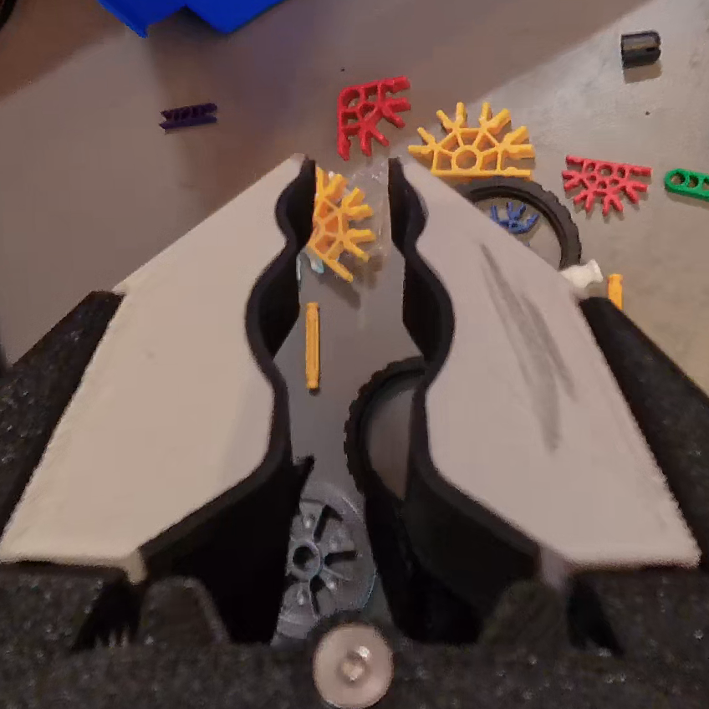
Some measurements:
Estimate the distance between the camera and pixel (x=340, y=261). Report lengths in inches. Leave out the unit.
8.2
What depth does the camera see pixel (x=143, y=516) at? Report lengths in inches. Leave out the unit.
2.8
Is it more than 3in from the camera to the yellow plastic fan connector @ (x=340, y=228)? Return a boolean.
True
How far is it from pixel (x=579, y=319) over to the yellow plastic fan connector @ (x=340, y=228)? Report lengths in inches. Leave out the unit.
4.6
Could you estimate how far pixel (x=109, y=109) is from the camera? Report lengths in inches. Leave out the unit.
9.9
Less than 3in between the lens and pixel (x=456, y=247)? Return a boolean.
False
